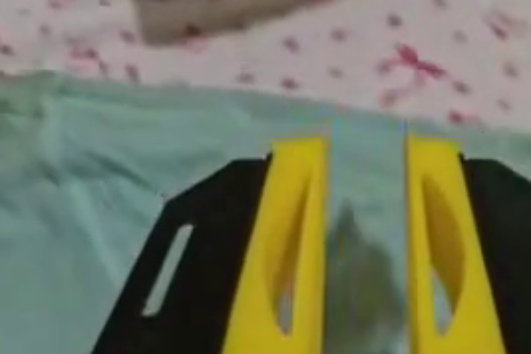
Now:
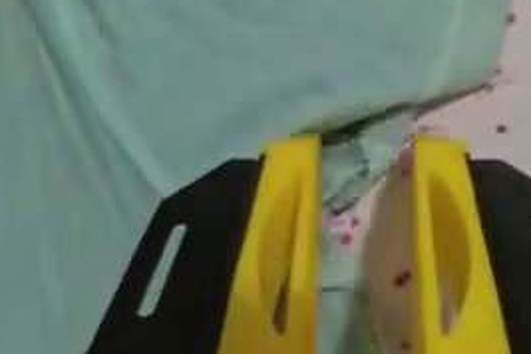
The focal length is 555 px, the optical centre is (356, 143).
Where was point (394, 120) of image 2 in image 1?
hidden
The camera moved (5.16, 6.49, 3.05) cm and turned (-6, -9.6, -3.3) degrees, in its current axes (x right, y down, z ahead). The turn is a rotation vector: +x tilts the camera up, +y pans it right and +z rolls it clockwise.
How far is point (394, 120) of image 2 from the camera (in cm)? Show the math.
Match in image 1: hidden, so can't triangulate
Depth by eye ~ 22.2 cm
